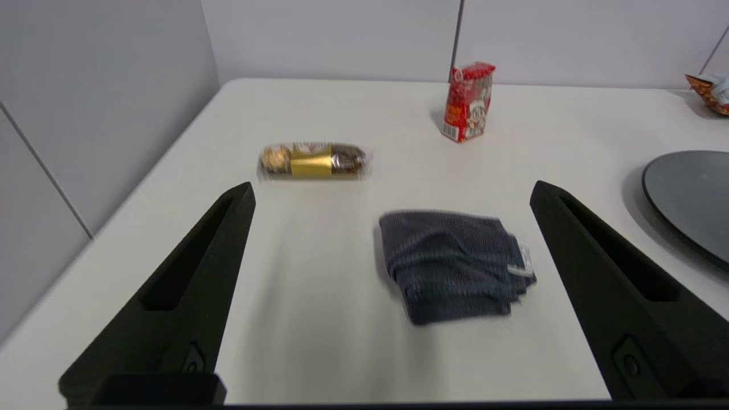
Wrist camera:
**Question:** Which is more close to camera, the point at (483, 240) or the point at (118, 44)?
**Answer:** The point at (483, 240).

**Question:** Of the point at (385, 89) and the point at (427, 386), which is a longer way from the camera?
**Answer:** The point at (385, 89) is the farther one.

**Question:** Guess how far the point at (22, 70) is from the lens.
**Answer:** I'd estimate 27.8 centimeters.

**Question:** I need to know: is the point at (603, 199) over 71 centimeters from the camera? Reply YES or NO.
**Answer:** NO.

